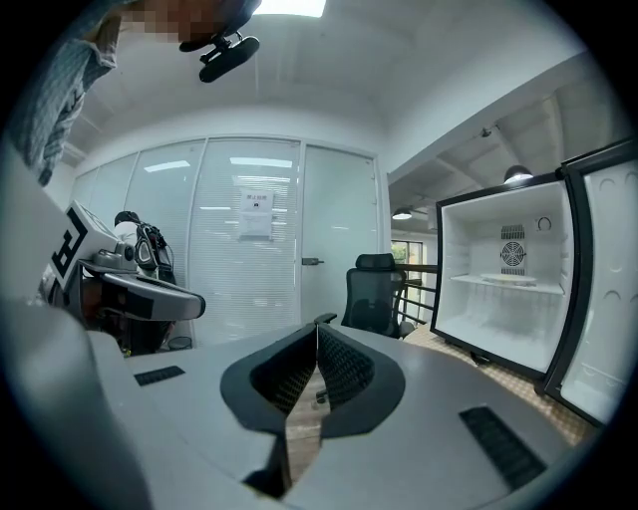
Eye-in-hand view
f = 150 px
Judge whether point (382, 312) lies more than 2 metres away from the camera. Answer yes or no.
no

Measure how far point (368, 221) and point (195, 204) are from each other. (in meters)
roughly 1.85 metres

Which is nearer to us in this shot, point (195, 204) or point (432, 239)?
point (195, 204)

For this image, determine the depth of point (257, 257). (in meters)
roughly 1.36 metres

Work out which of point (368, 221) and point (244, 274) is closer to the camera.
point (244, 274)

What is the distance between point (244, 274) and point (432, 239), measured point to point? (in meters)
roughly 4.16 metres

